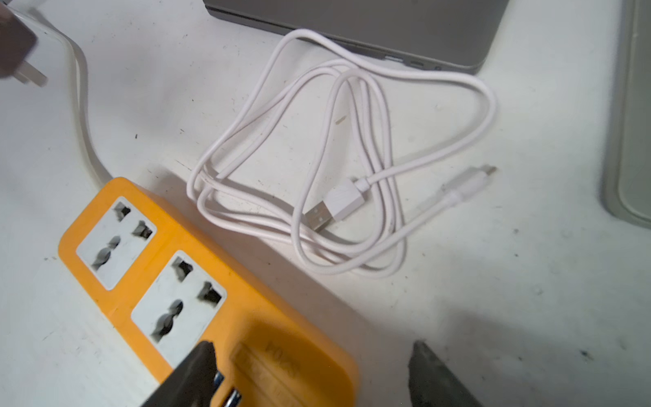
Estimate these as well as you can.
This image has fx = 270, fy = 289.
- When you look at this photo, can you tell me which of the two, the surface at (359, 273) or the surface at (387, 93), is positioned farther away from the camera that took it?
[A] the surface at (387, 93)
[B] the surface at (359, 273)
- A
- I want to know how far the surface at (129, 92) is from the surface at (365, 266).
[A] 10.1 centimeters
[B] 21.6 centimeters
[C] 46.1 centimeters
[D] 4.8 centimeters
- B
- What's the range from the camera to the surface at (365, 266)?
[A] 22.5 centimeters
[B] 14.0 centimeters
[C] 36.3 centimeters
- B
- Pick the farther one: the surface at (532, 249) or the surface at (190, 169).
[A] the surface at (532, 249)
[B] the surface at (190, 169)
- B
